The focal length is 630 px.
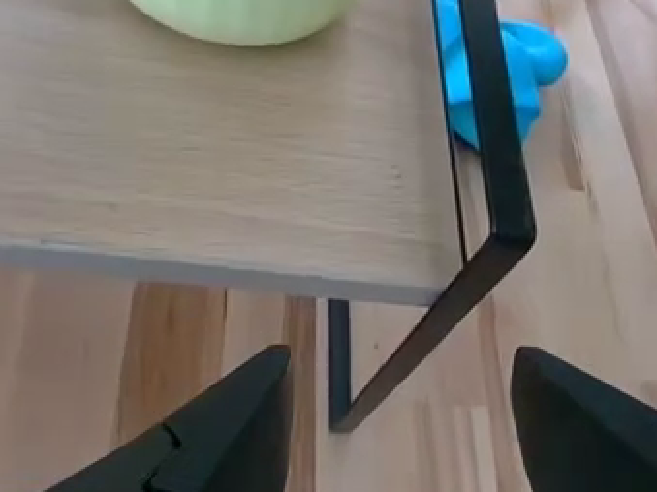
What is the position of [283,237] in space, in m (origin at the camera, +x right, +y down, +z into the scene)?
(-0.011, -0.002, 0.163)

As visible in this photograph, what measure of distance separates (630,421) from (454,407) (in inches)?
9.47

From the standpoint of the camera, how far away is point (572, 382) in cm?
8.7

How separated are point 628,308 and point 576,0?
10.69 inches

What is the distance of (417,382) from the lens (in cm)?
30.8

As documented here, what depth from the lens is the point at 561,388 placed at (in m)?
0.086

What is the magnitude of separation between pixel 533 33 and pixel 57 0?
0.329m

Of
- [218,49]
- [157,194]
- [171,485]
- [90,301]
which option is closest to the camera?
[171,485]

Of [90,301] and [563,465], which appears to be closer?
[563,465]

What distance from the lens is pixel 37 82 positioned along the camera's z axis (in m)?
0.169

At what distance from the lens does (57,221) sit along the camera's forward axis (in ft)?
0.498

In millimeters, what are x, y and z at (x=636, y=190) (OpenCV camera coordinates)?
(205, -37, 409)

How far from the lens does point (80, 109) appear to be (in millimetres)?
168

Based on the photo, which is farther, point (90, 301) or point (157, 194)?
point (90, 301)

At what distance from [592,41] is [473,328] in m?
0.277

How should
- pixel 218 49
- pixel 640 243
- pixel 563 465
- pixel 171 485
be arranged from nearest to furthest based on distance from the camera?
1. pixel 171 485
2. pixel 563 465
3. pixel 218 49
4. pixel 640 243

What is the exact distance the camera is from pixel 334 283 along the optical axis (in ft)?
0.534

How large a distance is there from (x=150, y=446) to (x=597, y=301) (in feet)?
1.113

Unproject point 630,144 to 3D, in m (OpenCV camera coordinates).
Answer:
(0.211, -0.071, 0.430)

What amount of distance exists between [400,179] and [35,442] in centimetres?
18.9

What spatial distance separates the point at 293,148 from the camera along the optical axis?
0.177m

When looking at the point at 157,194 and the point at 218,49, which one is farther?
the point at 218,49

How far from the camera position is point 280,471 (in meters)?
0.092
